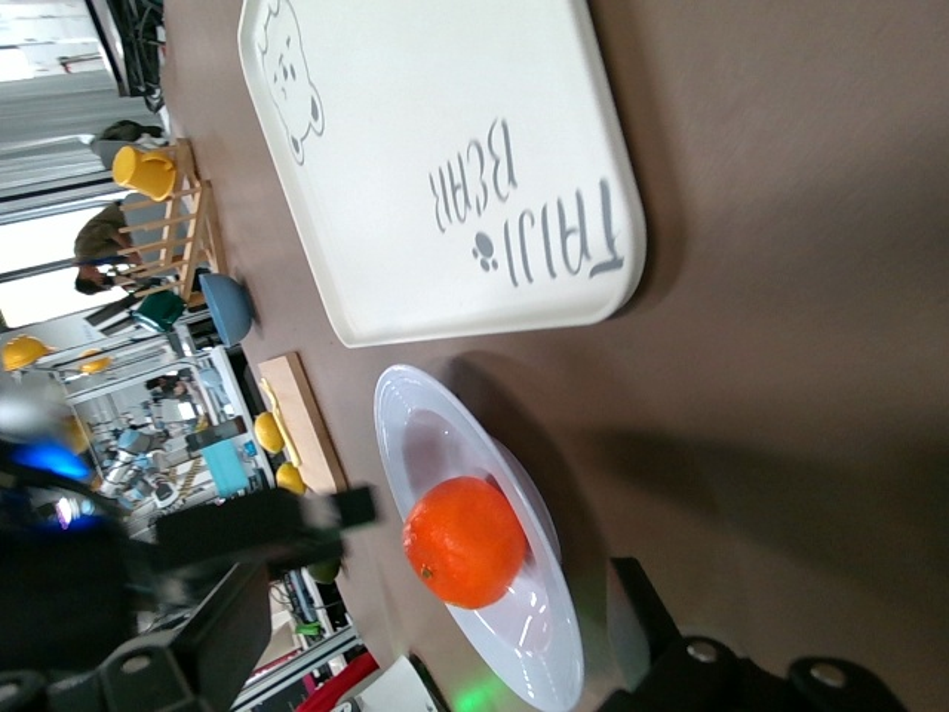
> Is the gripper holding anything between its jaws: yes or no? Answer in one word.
No
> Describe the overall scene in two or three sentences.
A brown table holds a white tray with printed lettering and a bear drawing, next to a white dish with an orange fruit in it. Black gripper parts reach in from the edge of the view, and further back are a wooden rack with a yellow mug, a blue bowl and a wooden board with yellow items. Behind the table is a busy room with people, windows and equipment, and the whole picture appears turned on its side.
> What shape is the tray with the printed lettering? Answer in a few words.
Rectangular with rounded corners
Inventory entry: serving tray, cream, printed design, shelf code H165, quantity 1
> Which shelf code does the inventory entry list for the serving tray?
The serving tray's shelf code is H165.
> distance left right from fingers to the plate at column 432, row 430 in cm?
1.7 centimetres left
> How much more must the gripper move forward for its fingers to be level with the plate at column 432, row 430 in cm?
20.6 centimetres
